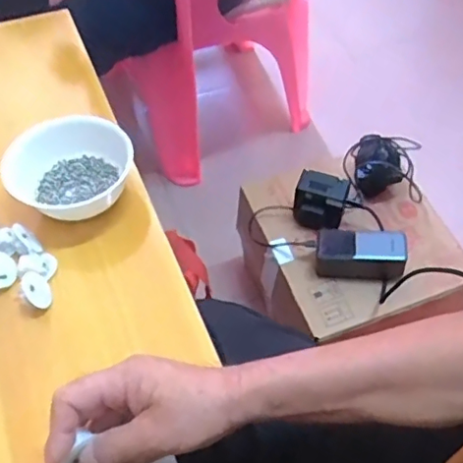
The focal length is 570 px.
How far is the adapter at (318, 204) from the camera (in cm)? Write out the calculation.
Endpoints: (327, 173), (311, 230)
Physical size ≈ 9.1 cm
Apparent size = √((327 − 311)² + (230 − 173)²) = 59 px
Depth = focal length × physical size ÷ apparent size = 570 × 9.1 ÷ 59 = 87.9 cm
